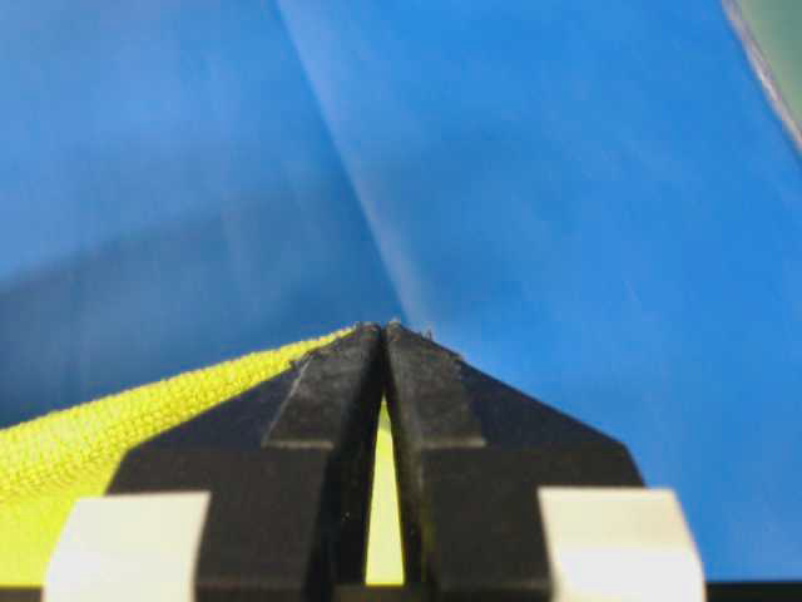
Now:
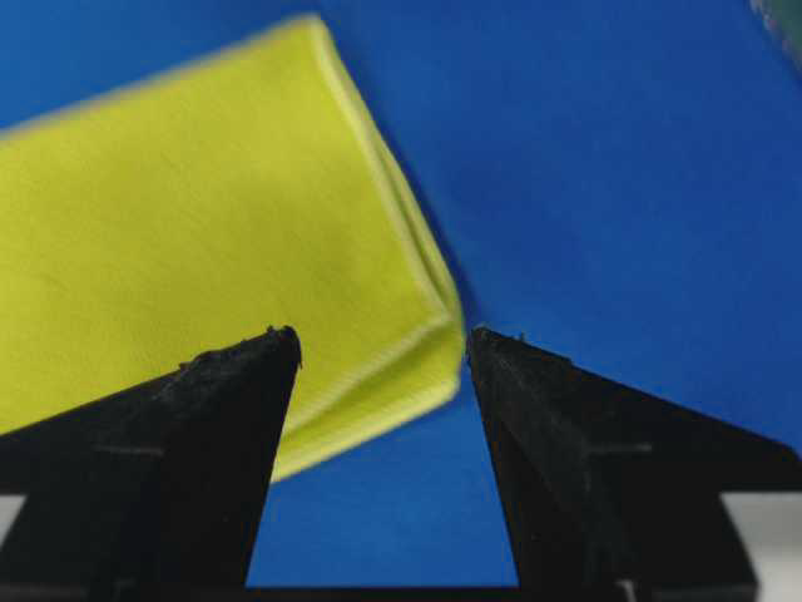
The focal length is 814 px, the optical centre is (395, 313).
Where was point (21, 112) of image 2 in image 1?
out of view
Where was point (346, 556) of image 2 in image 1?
out of view
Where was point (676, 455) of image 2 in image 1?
on the gripper
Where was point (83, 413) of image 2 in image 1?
on the gripper
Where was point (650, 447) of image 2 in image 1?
on the gripper
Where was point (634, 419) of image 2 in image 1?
on the gripper
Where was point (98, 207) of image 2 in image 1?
out of view
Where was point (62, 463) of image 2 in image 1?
on the gripper
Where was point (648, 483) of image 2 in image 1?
on the gripper
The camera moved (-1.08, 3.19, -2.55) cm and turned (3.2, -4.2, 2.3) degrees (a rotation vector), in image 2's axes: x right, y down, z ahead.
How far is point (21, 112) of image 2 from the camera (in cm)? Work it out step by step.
In image 1: out of view, so can't triangulate
Depth ≈ 30.2 cm
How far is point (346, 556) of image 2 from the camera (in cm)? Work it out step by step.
In image 1: out of view, so can't triangulate
Depth ≈ 27.3 cm
